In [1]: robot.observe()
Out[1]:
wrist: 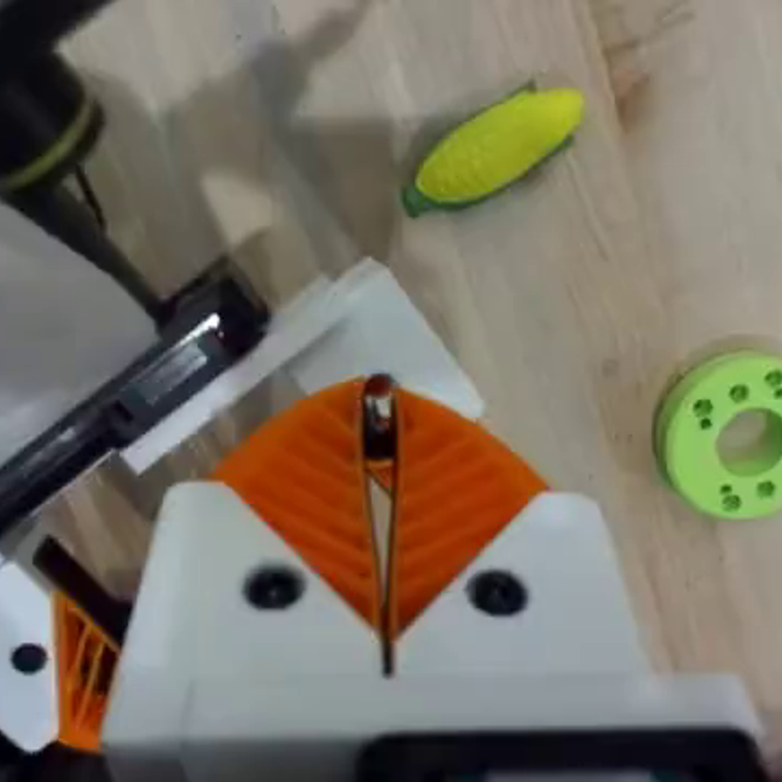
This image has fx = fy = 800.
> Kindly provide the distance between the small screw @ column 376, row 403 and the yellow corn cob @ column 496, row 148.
About 205 millimetres apart.
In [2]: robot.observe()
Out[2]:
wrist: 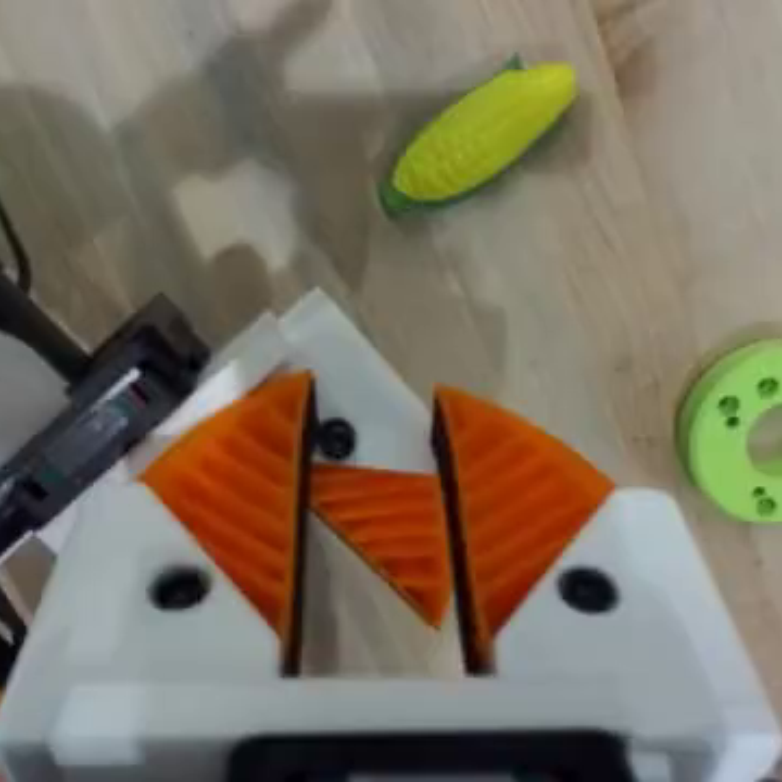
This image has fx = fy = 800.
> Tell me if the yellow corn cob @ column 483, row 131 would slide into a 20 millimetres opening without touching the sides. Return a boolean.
False
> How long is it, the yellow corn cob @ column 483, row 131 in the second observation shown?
Roughly 93 millimetres at its longest.
